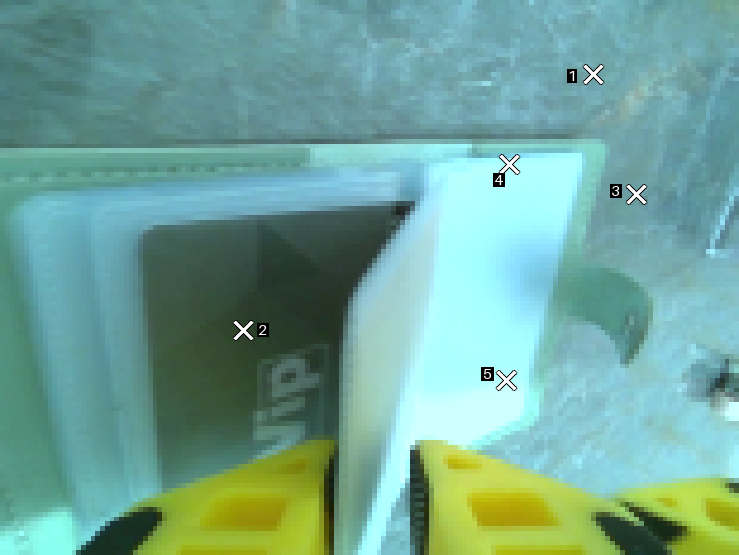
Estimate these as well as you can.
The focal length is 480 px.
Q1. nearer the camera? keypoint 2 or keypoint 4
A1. Keypoint 2.

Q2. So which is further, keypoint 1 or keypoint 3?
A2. Keypoint 3.

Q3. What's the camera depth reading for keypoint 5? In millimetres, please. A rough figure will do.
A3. About 168 millimetres.

